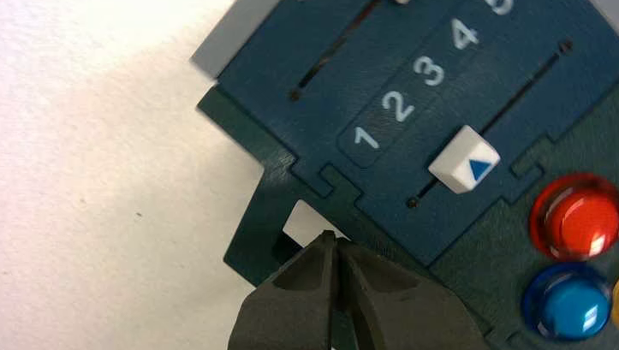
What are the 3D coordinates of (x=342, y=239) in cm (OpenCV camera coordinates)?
(1.1, 2.2, 12.6)

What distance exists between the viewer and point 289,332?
71 millimetres

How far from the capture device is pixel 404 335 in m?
0.07

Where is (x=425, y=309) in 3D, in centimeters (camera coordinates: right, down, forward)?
(2.4, 2.8, 7.7)

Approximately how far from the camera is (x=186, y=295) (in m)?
0.21

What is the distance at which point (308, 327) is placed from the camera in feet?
0.24

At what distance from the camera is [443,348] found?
69mm

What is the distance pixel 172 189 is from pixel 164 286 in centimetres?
5.8

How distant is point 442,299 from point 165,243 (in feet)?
0.56

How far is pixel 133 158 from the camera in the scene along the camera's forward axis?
0.652ft

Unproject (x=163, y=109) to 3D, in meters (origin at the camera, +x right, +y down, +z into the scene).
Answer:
(-0.075, -0.034, 0.193)

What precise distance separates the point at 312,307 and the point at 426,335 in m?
0.02

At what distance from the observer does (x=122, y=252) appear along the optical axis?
0.684ft

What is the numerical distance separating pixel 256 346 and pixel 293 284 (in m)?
0.02

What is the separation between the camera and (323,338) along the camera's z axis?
7.0 cm

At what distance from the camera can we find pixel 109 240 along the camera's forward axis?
207 millimetres
